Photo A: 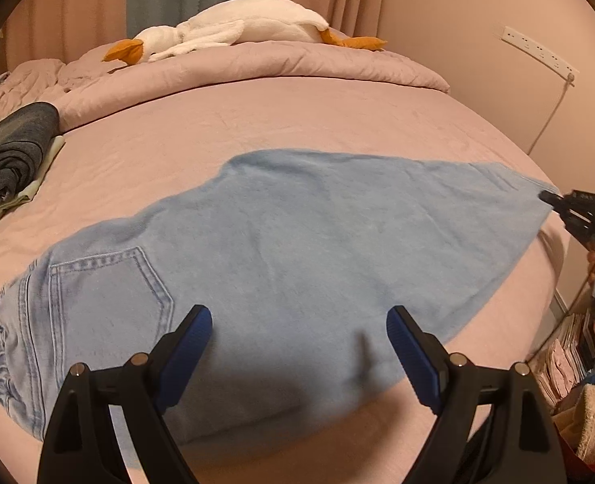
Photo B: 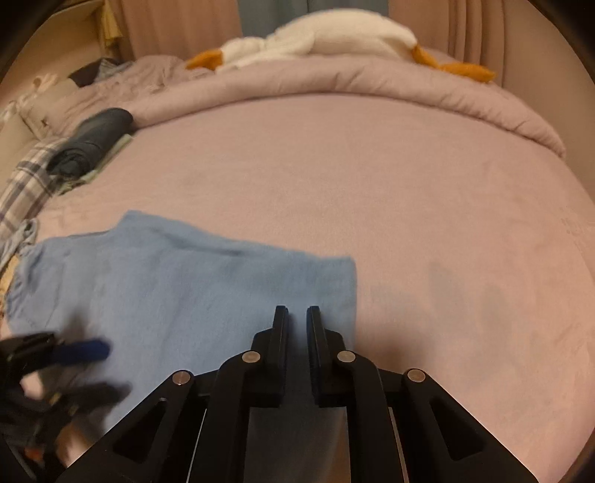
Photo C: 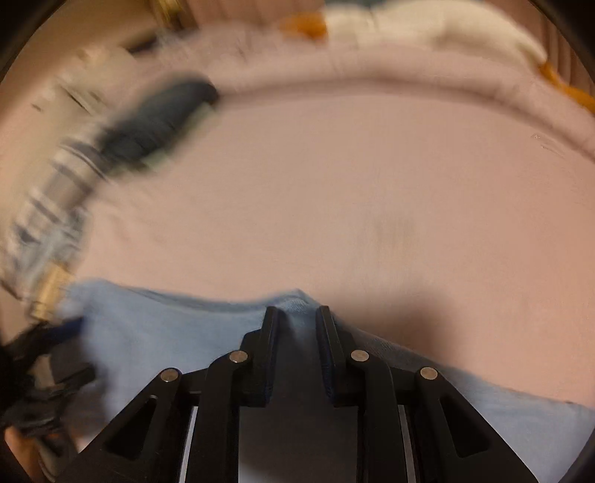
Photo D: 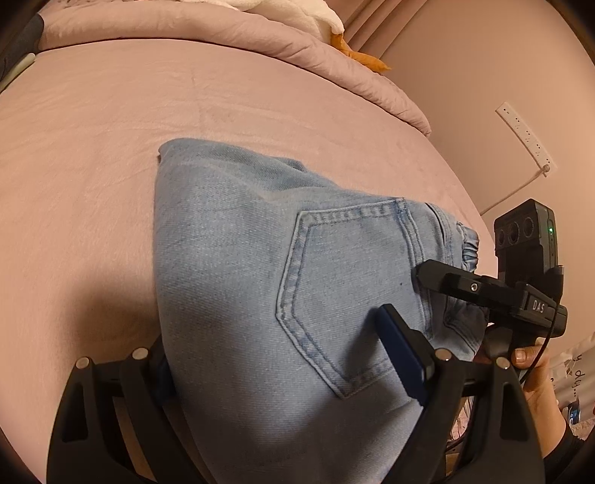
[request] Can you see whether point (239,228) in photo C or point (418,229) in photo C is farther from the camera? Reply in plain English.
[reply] That's point (239,228) in photo C.
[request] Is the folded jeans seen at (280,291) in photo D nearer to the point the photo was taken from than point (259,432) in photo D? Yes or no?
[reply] No.
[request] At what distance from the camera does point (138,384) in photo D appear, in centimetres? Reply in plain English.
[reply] Close to 5.1 cm.
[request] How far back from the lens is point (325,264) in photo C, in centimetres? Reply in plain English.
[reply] Somewhere near 17.2 cm.
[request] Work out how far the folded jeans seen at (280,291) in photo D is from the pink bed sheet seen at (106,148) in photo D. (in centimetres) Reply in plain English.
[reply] Looks like 14.7 cm.
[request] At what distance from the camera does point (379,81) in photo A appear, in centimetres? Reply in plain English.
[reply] 55.7 cm or so.
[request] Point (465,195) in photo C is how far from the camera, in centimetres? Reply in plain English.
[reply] I'd say 17.0 cm.
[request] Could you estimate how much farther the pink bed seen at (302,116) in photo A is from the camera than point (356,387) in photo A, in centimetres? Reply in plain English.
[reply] Looks like 21.8 cm.
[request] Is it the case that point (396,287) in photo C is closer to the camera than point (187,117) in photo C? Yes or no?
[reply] Yes.
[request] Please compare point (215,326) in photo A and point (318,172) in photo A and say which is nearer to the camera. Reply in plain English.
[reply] Point (215,326) in photo A, it seems.
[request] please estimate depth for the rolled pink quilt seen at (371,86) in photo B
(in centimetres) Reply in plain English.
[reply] I'd say 33.9 cm.
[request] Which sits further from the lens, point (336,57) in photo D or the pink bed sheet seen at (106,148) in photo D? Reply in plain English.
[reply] The farther one is point (336,57) in photo D.
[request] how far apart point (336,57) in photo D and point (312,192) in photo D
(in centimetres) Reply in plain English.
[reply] Just about 50.9 cm.
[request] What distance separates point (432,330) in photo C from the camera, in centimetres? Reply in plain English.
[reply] I'd say 12.2 cm.
